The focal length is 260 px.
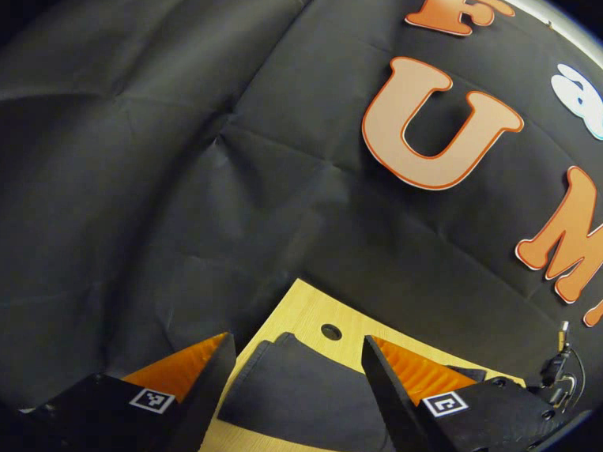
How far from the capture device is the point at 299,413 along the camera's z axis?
0.887 feet

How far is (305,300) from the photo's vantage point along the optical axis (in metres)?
0.592

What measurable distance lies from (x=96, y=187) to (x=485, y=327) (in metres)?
0.995

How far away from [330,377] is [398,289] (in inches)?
12.81

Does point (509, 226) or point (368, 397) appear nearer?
point (368, 397)

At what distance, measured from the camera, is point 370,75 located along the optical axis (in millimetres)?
484

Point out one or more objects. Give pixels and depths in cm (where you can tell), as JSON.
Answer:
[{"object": "jeans", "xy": [301, 401], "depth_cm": 29.6}, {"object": "cable", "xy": [558, 372]}, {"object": "black cloth wall", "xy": [190, 179], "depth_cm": 52.5}, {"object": "tabletop", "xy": [301, 314], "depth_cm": 53.3}]

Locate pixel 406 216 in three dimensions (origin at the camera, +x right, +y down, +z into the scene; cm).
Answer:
(24.2, -2.5, 54.7)

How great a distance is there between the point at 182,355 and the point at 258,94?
0.573 metres

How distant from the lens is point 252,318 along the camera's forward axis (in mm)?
695

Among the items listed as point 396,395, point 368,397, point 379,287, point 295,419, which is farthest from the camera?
point 379,287

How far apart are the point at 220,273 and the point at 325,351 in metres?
0.364

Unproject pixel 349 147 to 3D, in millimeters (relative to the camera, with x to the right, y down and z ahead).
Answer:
(110, -205, 547)

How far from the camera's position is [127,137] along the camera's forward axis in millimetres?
341

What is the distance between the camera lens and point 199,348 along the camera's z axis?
0.381ft

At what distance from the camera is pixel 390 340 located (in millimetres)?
569

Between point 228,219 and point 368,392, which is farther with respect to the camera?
point 228,219

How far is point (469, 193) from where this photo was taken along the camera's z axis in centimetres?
46.5
